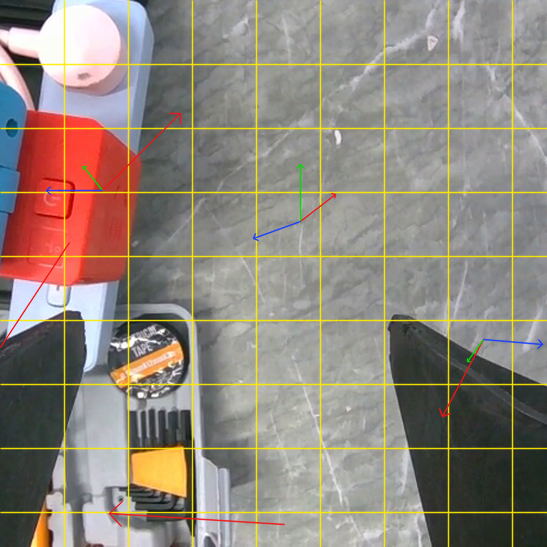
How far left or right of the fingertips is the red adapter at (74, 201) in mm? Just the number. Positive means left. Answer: 57
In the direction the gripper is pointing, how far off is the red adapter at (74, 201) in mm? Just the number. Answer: 48
